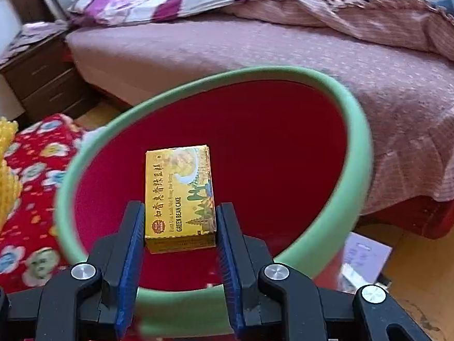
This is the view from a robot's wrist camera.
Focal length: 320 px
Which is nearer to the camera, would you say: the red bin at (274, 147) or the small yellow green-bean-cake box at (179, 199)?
small yellow green-bean-cake box

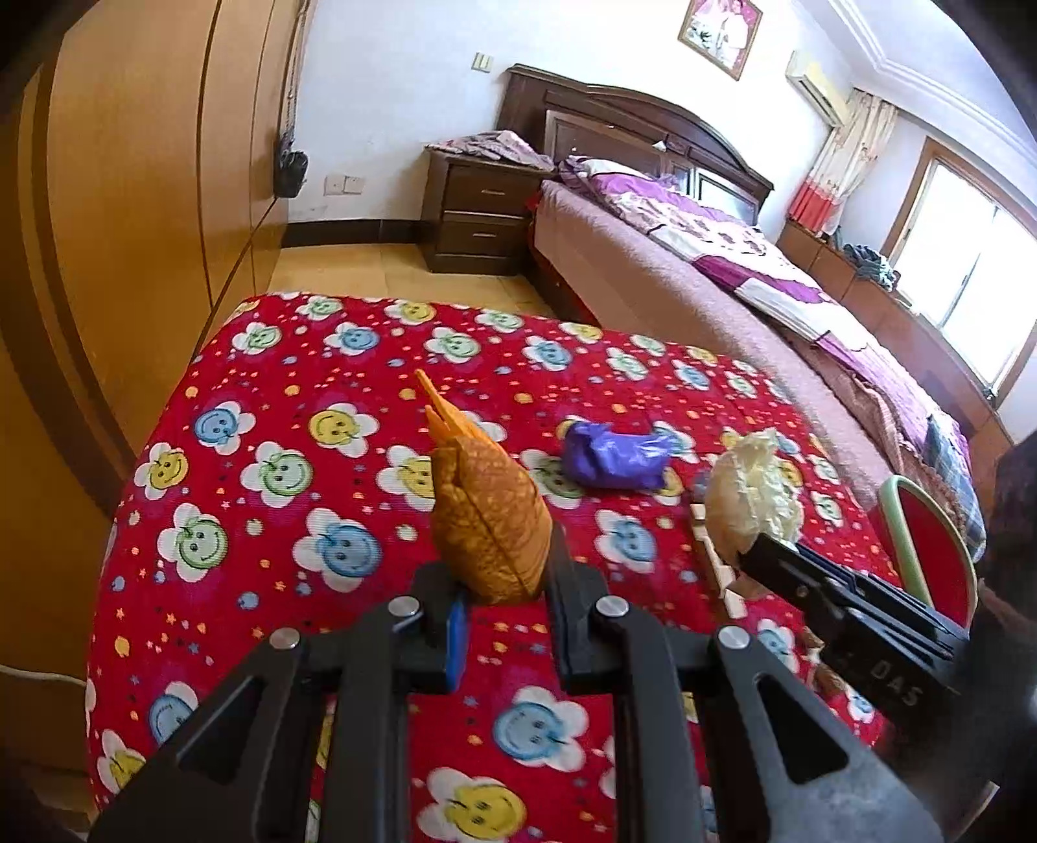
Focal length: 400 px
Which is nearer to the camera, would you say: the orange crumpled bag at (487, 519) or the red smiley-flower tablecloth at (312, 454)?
orange crumpled bag

